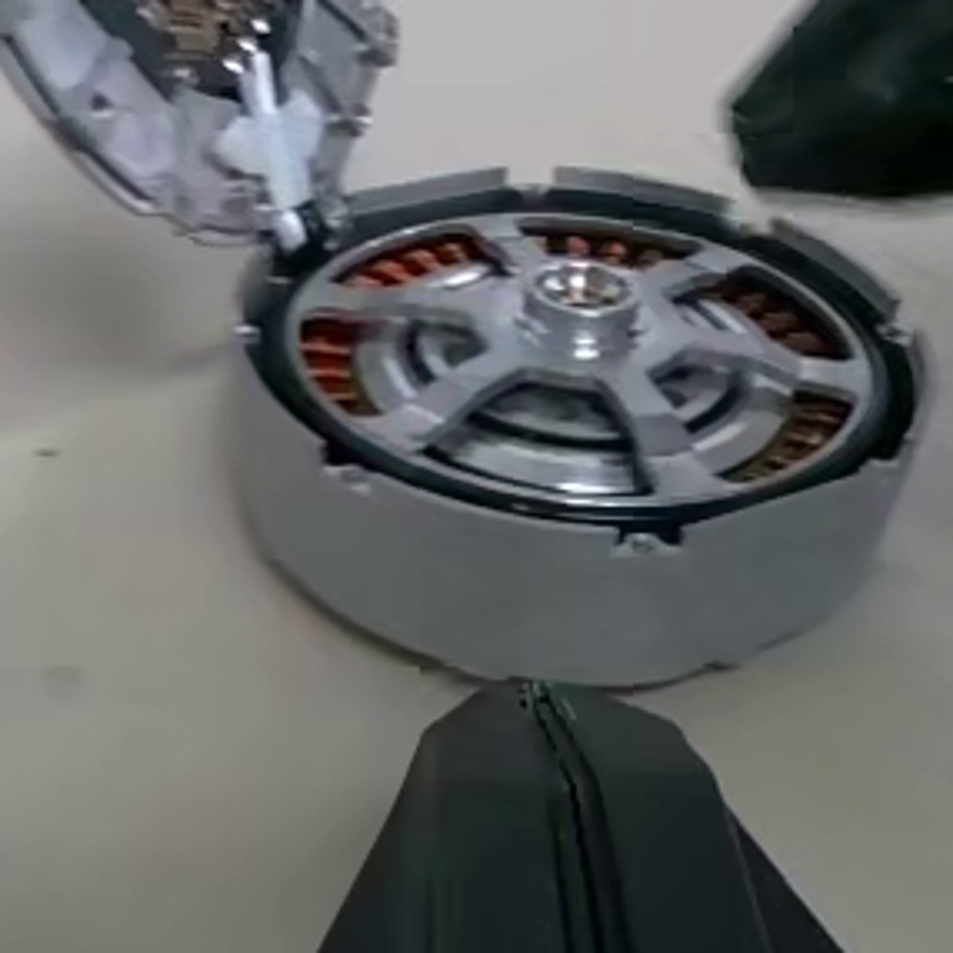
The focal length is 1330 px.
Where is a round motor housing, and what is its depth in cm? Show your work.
Pixel: (578, 431)
Edges: (237, 405), (915, 449)
Size in pixels = sqrt((915 - 237)^2 + (449 - 405)^2) = 679 px
Actual size: about 8.4 cm
Depth = focal length * actual size / size in pixels = 1330 * 8.4 / 679 = 16.5 cm
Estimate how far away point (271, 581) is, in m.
0.175
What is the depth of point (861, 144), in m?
0.139
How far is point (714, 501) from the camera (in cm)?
15.0
